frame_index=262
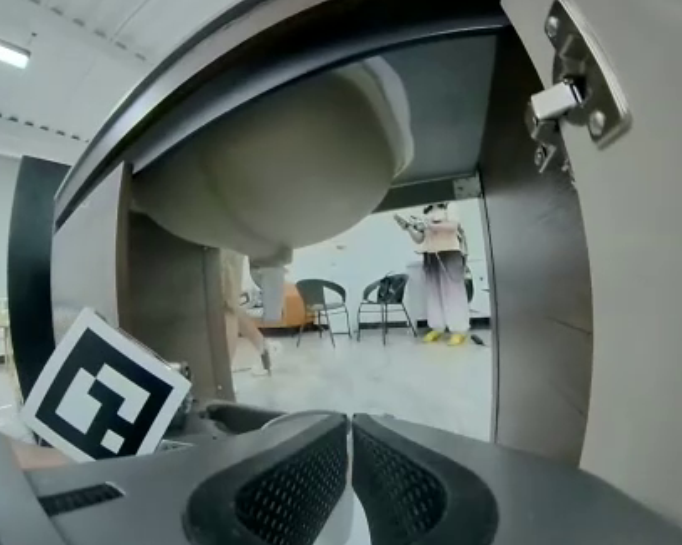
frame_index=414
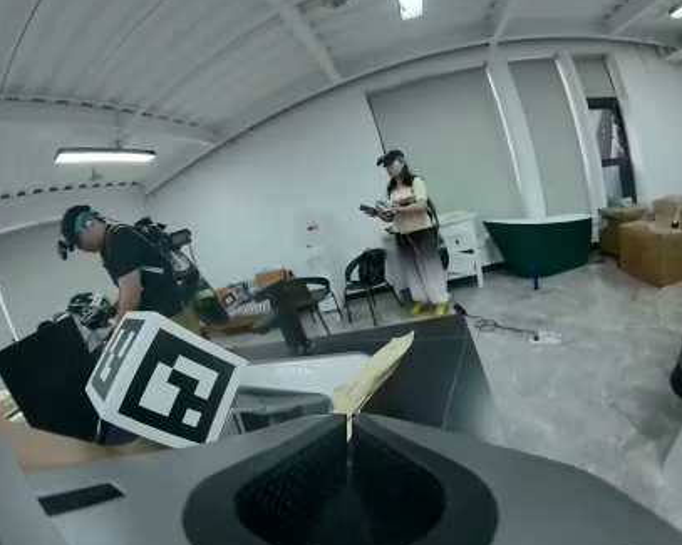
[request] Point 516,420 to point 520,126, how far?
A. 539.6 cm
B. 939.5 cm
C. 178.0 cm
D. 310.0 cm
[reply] D
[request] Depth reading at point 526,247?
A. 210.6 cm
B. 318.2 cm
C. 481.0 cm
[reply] A
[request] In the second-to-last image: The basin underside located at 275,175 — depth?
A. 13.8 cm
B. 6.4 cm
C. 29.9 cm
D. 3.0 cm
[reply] C
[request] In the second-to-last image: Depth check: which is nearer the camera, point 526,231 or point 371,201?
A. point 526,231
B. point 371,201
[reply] A
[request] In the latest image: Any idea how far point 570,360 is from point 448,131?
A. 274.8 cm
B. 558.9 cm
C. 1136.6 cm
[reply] A
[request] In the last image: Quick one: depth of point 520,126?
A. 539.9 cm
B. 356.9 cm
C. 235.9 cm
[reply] C
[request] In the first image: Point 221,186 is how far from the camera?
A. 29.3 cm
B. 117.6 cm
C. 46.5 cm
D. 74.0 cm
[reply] A
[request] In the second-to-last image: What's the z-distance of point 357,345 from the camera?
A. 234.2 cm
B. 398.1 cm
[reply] A
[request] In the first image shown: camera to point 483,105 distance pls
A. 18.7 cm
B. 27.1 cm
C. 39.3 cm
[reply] B
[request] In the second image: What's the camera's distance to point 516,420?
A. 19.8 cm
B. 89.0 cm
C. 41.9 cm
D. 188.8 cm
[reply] B
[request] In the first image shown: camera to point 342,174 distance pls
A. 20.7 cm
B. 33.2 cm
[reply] B
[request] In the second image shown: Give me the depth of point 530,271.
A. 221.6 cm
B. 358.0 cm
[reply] A
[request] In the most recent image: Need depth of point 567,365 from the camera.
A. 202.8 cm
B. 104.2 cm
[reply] B
